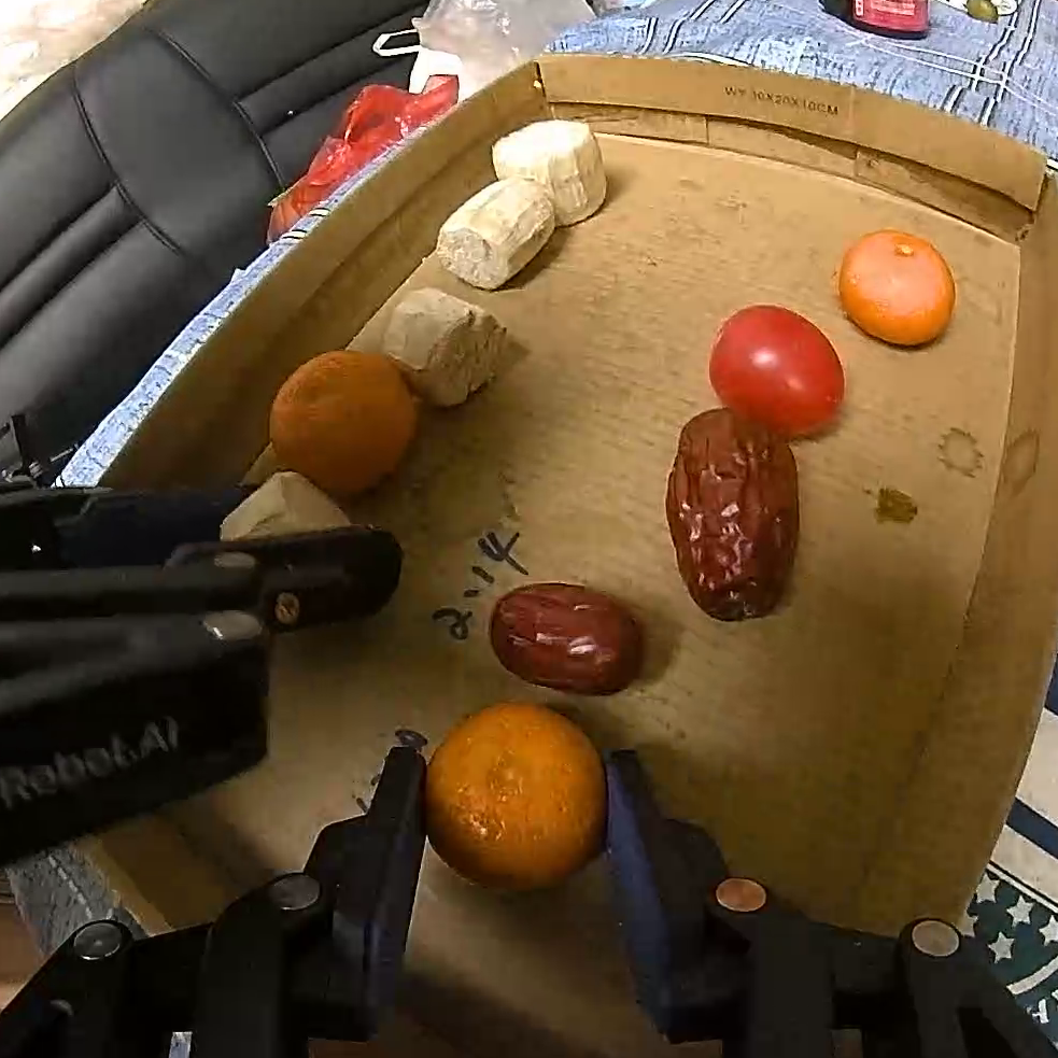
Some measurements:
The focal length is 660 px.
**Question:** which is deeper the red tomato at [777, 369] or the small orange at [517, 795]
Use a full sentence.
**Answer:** Depth comparison of the red tomato at [777, 369] and the small orange at [517, 795]: the farther is the red tomato.

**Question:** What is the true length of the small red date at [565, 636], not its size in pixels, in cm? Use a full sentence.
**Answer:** Measured end to end, the small red date at [565, 636] is approximately 3.1 cm.

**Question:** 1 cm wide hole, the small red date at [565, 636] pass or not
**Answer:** no

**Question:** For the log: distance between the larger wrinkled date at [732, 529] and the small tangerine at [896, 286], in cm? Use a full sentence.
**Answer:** The small tangerine at [896, 286] lies at a distance from the larger wrinkled date at [732, 529] of about 8.9 cm.

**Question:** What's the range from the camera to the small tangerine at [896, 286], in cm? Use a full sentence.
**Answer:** The camera is separated from the small tangerine at [896, 286] by 13.4 cm.

